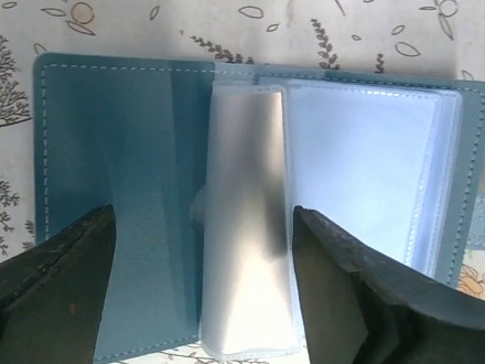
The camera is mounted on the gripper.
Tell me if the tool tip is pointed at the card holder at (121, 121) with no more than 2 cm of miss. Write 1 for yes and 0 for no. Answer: 0
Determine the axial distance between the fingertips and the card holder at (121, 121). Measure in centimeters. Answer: 2.0 cm
